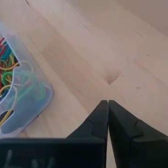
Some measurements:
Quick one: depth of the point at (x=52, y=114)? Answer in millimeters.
225mm
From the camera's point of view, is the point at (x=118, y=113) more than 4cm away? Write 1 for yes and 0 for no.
1
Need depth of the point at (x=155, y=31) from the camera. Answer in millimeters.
189mm
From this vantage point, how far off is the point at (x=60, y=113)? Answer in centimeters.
21.9cm
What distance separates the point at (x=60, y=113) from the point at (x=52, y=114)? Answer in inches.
0.6in
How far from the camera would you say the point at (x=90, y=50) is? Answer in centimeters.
22.3cm
